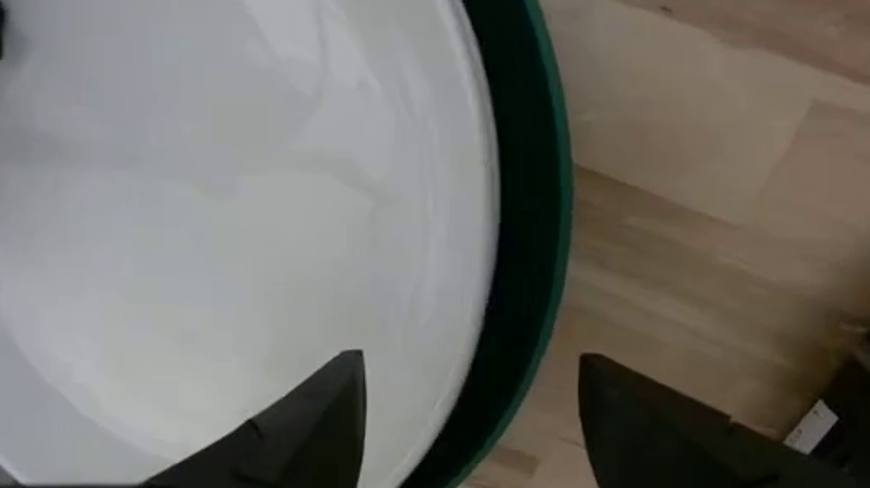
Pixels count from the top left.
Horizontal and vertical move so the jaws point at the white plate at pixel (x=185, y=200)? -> Left 10.1 cm, up 1.4 cm
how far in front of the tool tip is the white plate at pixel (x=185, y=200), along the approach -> 10.5 cm
